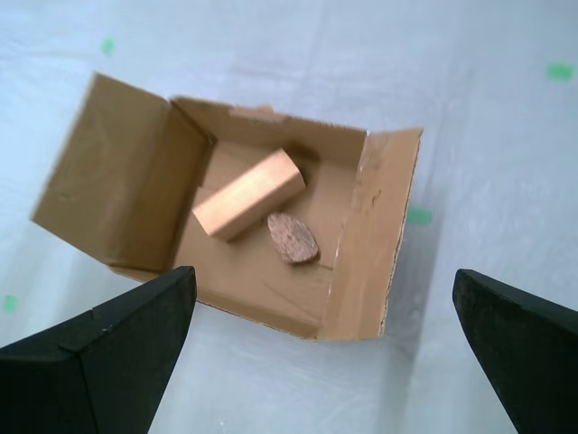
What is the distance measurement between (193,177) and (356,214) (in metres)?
0.26

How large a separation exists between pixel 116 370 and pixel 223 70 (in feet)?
1.71

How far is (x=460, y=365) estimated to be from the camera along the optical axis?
1.215 ft

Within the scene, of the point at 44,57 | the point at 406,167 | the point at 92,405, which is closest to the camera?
the point at 92,405

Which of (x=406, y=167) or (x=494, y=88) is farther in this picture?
(x=494, y=88)

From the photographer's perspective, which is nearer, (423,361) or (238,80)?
(423,361)

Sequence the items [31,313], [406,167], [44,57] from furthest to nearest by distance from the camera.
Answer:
1. [44,57]
2. [31,313]
3. [406,167]

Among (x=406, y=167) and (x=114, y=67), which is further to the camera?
(x=114, y=67)

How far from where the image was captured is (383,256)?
259 millimetres

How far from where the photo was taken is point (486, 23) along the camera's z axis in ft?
1.50

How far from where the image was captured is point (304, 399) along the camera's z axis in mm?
391

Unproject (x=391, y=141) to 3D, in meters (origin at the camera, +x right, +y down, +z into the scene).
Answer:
(0.081, -0.066, 0.296)

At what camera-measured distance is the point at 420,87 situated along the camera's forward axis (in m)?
0.45

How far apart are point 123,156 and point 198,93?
20.3 cm

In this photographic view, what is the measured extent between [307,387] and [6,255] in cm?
47.7

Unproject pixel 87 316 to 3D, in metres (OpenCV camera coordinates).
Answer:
(-0.042, 0.020, 0.070)

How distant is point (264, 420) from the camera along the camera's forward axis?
15.51 inches

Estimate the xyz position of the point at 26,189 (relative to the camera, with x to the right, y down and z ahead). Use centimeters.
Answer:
(-41.7, -4.7, 53.5)

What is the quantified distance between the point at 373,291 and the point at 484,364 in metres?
0.17

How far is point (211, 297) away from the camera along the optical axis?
0.41m

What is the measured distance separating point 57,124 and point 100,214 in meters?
0.32

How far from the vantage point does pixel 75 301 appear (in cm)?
47.3

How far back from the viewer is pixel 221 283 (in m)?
0.44
